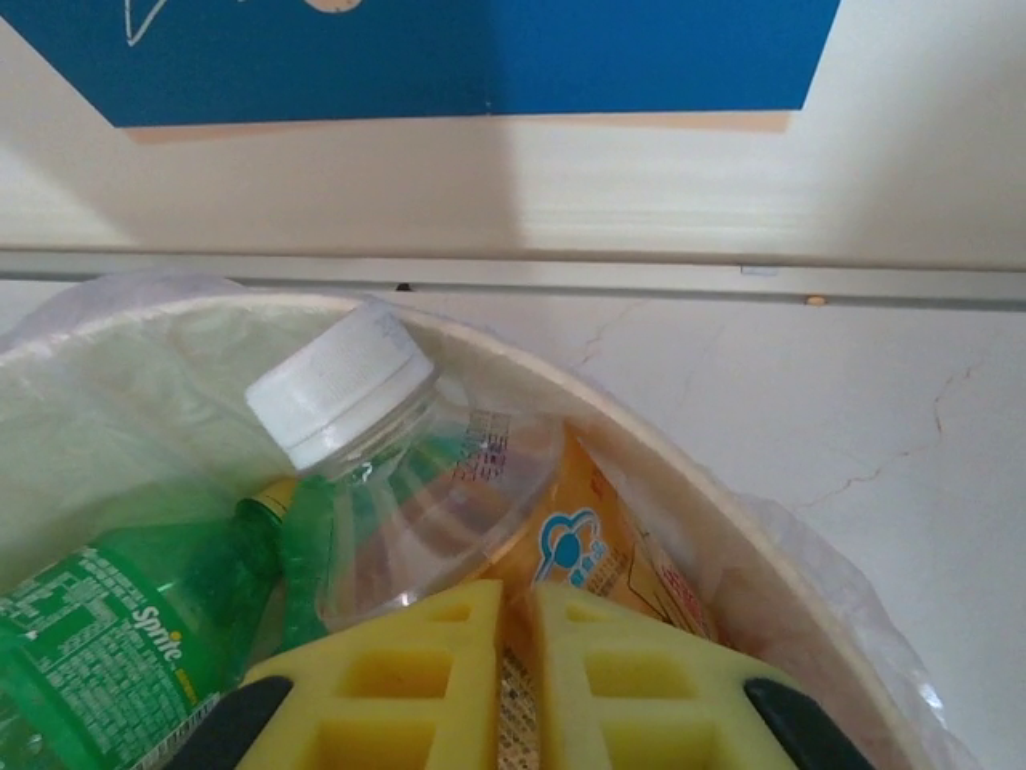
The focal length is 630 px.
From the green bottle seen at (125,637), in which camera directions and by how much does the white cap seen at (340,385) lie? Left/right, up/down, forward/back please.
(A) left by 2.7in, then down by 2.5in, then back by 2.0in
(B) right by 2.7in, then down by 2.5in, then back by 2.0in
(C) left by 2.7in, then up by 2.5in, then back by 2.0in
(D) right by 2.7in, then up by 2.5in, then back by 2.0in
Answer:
D
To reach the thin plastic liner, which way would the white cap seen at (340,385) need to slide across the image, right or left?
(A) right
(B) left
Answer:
B
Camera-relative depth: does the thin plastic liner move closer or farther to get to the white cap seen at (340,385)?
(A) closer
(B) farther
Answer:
A
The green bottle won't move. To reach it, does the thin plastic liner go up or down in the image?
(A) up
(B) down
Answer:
B
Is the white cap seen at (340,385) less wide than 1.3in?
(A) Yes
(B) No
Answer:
A
